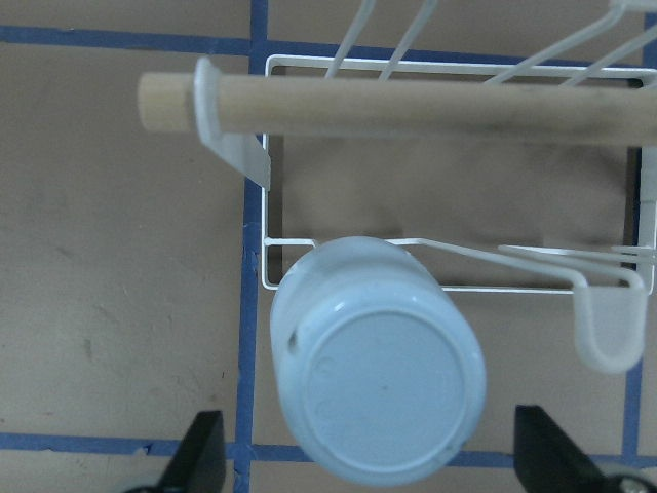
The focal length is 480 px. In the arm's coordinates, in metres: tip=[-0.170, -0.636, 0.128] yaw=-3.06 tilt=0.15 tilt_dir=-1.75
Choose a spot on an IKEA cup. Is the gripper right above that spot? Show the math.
IKEA cup: at (379, 395)
Going straight down, the gripper lands at: (365, 418)
Offset right in the image ≈ 0.000 m
Offset up in the image ≈ 0.017 m
Image right, in the arm's axes = (cos(yaw), sin(yaw)) = (cos(-3.06), sin(-3.06)) = (-0.997, -0.082)
Image up, in the arm's axes = (-sin(yaw), cos(yaw)) = (0.082, -0.997)
Move = offset right · image right + offset up · image up = 0.000 · (-0.997, -0.082) + 0.017 · (0.082, -0.997) = (0.001, -0.017) m
New position = tip + move = (-0.170, -0.636) + (0.001, -0.017) = (-0.169, -0.653) m
Distance to move = √(0.001² + (-0.017)²) = 0.017 m
Lined up (within 0.02 m)? 0.017 < 0.02, so yes
